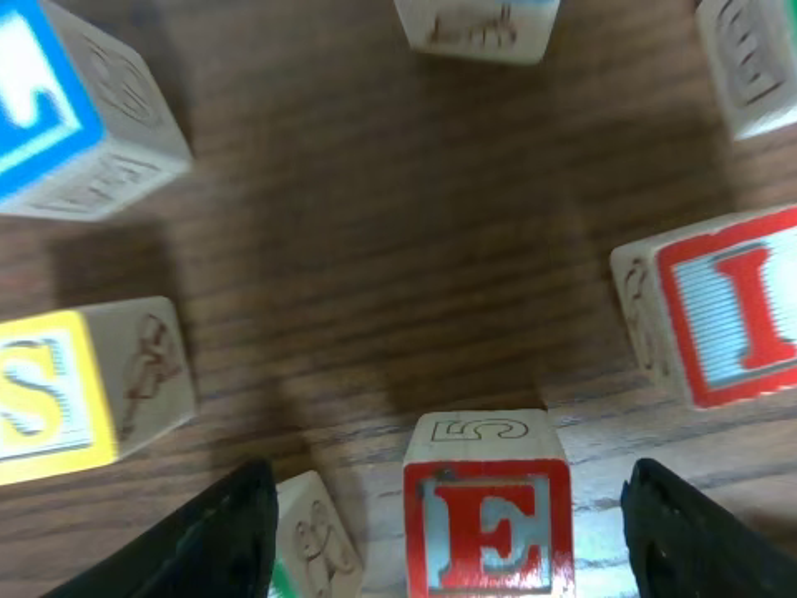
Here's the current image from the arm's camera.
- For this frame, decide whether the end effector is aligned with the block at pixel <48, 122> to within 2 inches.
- nope
